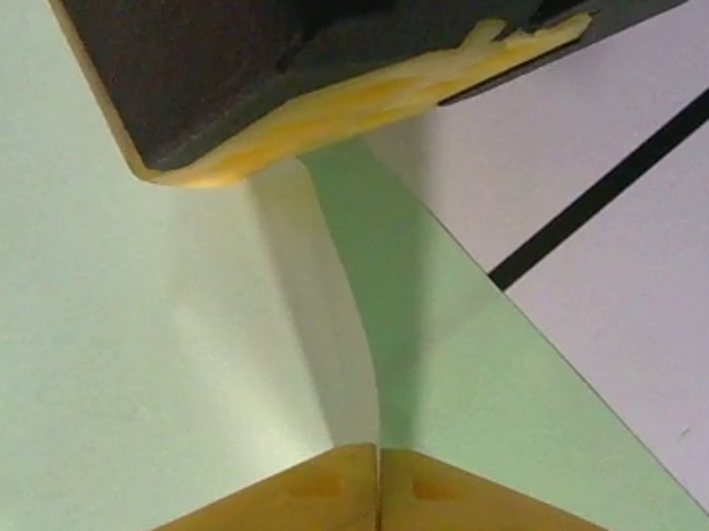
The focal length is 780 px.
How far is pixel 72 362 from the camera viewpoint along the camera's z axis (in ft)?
0.496

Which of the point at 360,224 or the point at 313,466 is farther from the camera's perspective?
the point at 360,224

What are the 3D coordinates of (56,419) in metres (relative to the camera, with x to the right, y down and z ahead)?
(-0.056, 0.029, 0.150)

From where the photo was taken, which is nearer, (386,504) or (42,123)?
(386,504)

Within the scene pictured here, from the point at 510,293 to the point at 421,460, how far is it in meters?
0.046

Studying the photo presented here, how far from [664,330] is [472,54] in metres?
0.068

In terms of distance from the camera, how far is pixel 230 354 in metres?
0.141

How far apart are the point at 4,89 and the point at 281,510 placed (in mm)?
130

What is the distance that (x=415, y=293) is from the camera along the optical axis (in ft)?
0.433

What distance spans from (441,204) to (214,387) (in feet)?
0.169

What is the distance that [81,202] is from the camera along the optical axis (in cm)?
15.6

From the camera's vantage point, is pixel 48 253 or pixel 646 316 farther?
pixel 48 253

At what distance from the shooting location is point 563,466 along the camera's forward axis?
12.0 centimetres

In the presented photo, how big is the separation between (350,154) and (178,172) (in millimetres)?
61

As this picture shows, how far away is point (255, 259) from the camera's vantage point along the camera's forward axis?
0.142 metres

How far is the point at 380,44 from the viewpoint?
58 millimetres

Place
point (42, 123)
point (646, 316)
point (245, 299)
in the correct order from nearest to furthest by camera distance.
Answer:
point (646, 316) < point (245, 299) < point (42, 123)

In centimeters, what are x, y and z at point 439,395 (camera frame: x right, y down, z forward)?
(1.4, 2.1, 12.8)

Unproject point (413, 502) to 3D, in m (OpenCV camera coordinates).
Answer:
(0.006, 0.023, 0.079)

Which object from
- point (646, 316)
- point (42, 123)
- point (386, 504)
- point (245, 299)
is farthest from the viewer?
point (42, 123)

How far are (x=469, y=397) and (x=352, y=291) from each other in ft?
0.087

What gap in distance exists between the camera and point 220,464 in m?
0.138

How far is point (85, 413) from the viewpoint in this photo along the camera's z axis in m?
0.148
